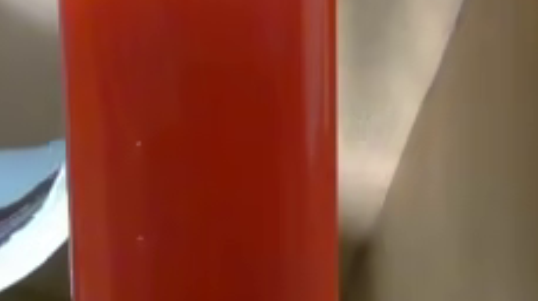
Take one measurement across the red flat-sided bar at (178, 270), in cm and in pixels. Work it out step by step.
True size ≈ 2.2 cm
Endpoints: (72, 272), (337, 269)
Size in the image = sqrt((337 - 72)^2 + (272 - 269)^2) = 265 px
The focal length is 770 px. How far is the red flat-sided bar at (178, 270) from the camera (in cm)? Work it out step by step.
Distance = focal length * true size / size in the image = 770 * 2.2 / 265 = 6.4 cm
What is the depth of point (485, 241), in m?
0.143
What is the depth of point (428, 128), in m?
0.191
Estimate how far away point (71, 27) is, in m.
0.061
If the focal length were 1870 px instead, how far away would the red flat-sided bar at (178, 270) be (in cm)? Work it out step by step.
Distance = focal length * true size / size in the image = 1870 * 2.2 / 265 = 15.5 cm
